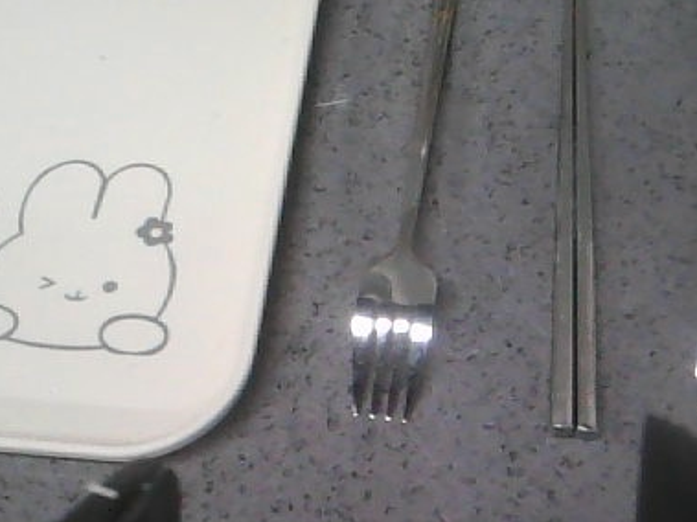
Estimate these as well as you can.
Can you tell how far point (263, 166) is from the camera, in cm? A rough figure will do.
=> 31cm.
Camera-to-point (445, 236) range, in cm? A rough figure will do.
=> Depth: 30cm.
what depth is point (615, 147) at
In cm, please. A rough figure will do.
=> Estimated at 31cm.
